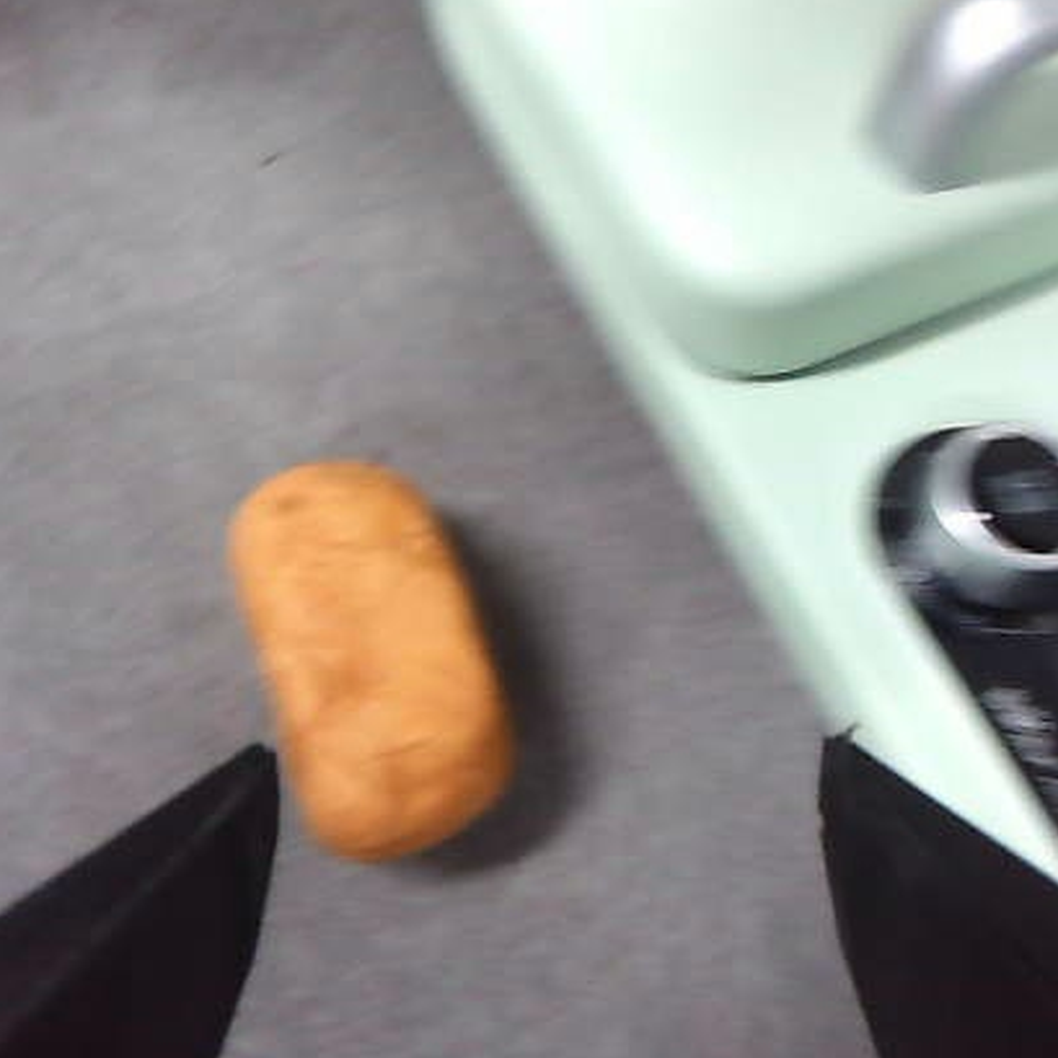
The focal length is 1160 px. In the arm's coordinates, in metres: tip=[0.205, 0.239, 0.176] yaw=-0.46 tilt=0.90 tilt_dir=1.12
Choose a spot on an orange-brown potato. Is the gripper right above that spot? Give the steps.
Orange-brown potato: pixel (366, 653)
Spot straight below the gripper: (548, 989)
Error right in the image ≈ -0.038 m
Error up in the image ≈ 0.057 m
Image right, in the arm's axes = (cos(yaw), sin(yaw)) = (cos(-0.46), sin(-0.46)) = (0.896, -0.444)
Image up, in the arm's axes = (-sin(yaw), cos(yaw)) = (0.444, 0.896)
Move = error right × image right + error up × image up = -0.038 × (0.896, -0.444) + 0.057 × (0.444, 0.896) = (-0.009, 0.068) m
New position = tip + move = (0.205, 0.239) + (-0.009, 0.068) = (0.196, 0.307) m
Distance to move = √((-0.009)² + 0.068²) = 0.069 m
Lined up (within 0.02 m)? 0.069 ≥ 0.02, so no
